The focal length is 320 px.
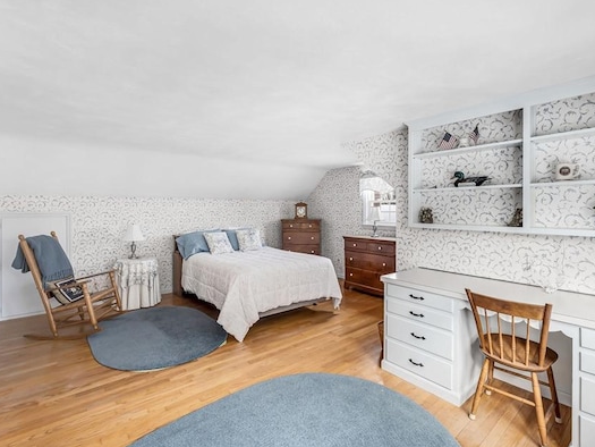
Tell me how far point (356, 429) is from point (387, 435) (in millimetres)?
190

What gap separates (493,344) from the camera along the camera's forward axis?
2.16m

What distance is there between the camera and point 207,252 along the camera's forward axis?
16.4 feet

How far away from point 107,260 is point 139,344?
205cm

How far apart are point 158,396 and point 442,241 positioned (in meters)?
2.77

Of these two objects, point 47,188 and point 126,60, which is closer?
point 126,60

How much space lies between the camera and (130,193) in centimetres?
491

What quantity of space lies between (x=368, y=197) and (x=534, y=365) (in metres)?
4.18

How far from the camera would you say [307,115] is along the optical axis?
9.31ft

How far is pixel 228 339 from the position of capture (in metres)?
3.49

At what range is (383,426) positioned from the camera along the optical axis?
6.85 feet

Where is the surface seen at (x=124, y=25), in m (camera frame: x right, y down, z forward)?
(-0.81, -0.92, 1.46)

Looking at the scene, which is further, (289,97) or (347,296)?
(347,296)

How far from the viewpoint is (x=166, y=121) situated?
299 centimetres

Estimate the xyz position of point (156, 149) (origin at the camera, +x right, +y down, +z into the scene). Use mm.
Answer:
(-1826, -970, 4096)

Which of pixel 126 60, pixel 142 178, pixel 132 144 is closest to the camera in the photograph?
pixel 126 60

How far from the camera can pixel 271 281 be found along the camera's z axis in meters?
3.77

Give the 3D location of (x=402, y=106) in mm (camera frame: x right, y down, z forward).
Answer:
(882, -983, 2621)

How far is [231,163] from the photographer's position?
5040 millimetres

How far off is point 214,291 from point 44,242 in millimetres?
1957

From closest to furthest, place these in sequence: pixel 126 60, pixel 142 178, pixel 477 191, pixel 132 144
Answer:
pixel 126 60 < pixel 477 191 < pixel 132 144 < pixel 142 178

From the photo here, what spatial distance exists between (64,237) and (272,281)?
10.1 feet

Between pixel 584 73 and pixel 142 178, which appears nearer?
pixel 584 73
